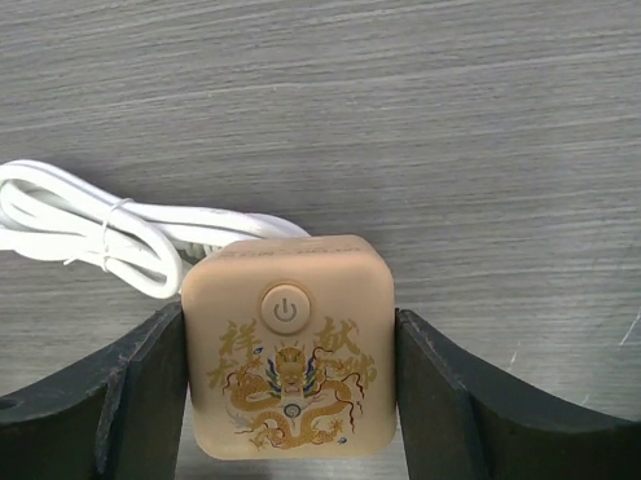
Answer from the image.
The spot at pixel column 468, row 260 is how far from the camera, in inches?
9 in
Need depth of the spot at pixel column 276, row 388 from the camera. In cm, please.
13 cm
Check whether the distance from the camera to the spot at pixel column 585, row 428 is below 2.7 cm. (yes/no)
no
